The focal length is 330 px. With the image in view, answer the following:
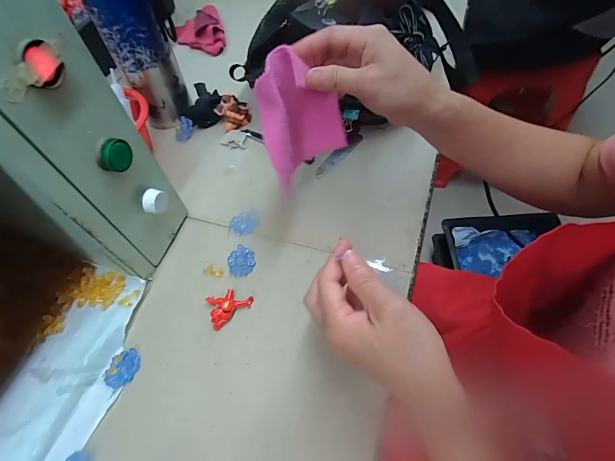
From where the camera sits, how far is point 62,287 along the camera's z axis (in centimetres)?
33.5

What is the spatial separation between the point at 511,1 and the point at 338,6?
53.6 centimetres

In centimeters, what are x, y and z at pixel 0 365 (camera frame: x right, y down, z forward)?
(-30.2, 13.2, 28.9)

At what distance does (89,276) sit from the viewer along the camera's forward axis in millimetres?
346

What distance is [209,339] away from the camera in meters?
0.327

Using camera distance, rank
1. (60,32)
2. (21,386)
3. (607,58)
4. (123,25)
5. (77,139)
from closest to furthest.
(60,32) < (77,139) < (21,386) < (123,25) < (607,58)

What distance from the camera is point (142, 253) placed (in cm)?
34.8

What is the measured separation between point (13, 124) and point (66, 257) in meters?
0.192

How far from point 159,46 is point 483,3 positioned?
2.367 ft

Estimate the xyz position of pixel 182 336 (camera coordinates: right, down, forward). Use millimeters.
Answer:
(-132, 112, 328)

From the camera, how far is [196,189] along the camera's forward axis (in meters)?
0.439

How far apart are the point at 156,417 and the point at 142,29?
44.5 cm

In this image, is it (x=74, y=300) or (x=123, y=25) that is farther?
(x=123, y=25)

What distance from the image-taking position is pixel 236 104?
500 millimetres

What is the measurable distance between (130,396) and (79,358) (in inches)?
2.62

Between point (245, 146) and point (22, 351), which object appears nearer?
point (22, 351)

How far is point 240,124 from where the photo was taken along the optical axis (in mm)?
501

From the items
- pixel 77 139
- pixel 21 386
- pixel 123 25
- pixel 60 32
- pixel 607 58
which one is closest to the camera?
pixel 60 32

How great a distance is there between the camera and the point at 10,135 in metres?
0.207

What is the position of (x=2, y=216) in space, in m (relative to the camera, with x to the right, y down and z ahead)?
(-0.345, -0.015, 0.344)

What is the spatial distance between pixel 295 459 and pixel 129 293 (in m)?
0.236

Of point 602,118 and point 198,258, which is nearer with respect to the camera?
point 198,258

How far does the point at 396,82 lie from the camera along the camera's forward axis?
0.973ft
